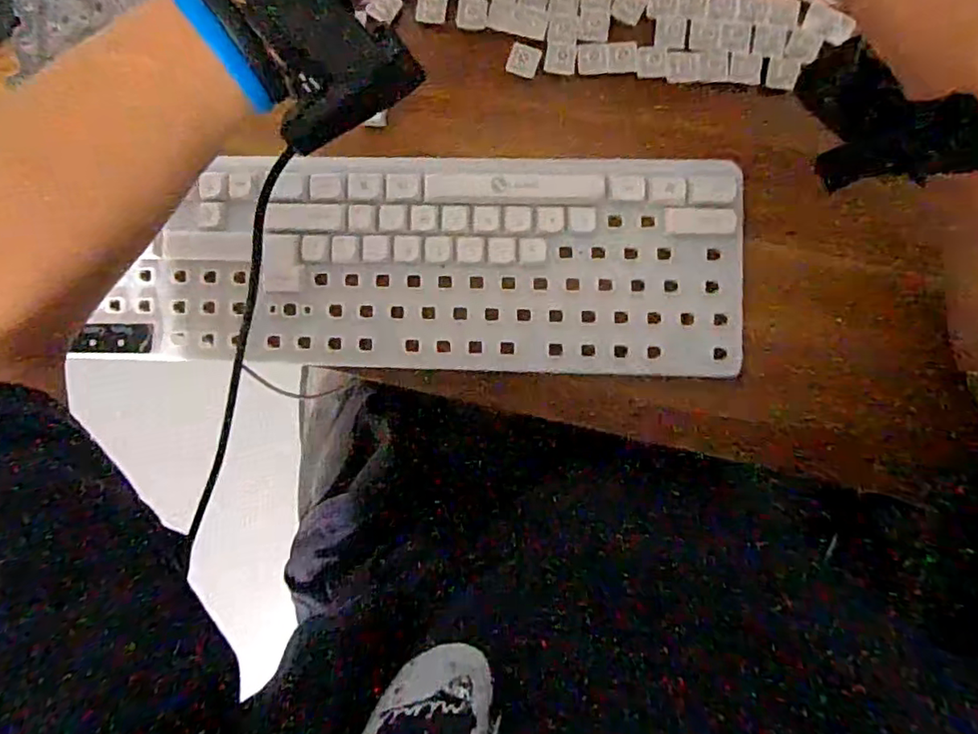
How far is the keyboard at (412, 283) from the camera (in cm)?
35.7
